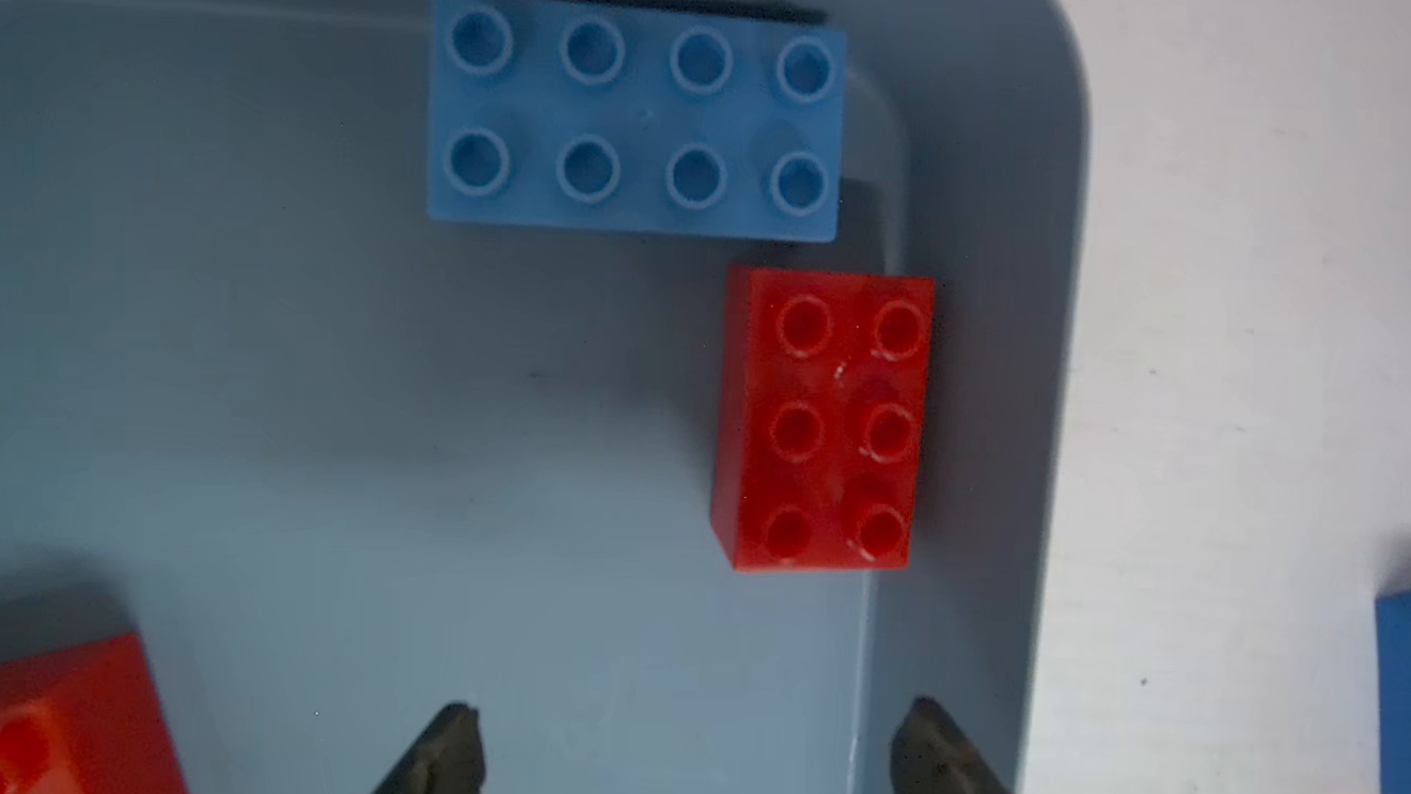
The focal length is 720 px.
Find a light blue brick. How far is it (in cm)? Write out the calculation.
Pixel: (689, 137)
Edge pixels: (430, 104), (840, 129)
Size in pixels = sqrt((840 - 430)^2 + (129 - 104)^2) = 411 px
Physical size: about 6.2 cm
Distance from the camera = focal length * physical size / size in pixels = 720 * 6.2 / 411 = 10.9 cm
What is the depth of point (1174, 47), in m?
0.143
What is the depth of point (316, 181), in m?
0.124
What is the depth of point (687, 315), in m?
0.135
